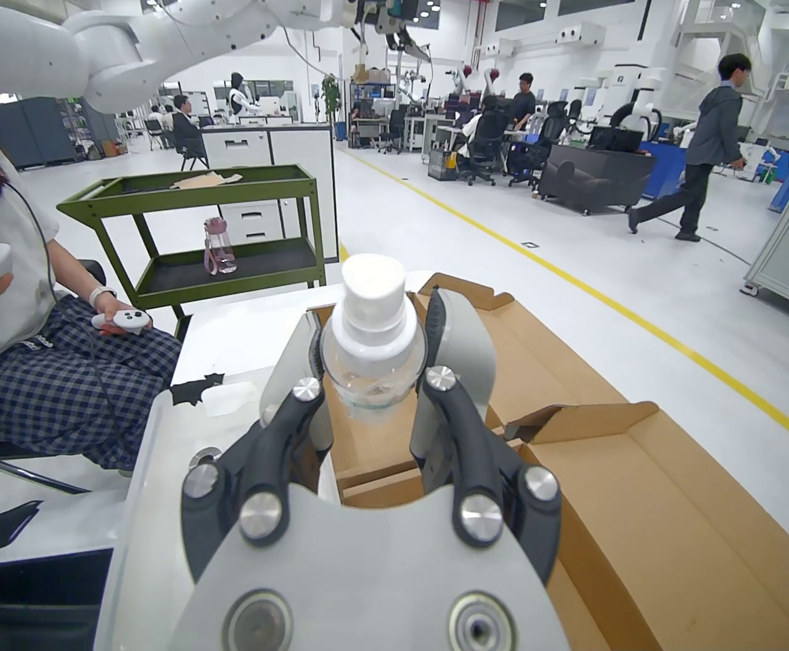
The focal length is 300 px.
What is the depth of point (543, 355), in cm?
54.6
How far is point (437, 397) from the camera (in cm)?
8.5
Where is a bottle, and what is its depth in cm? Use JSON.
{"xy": [217, 258], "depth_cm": 117.6}
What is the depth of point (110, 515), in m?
0.53
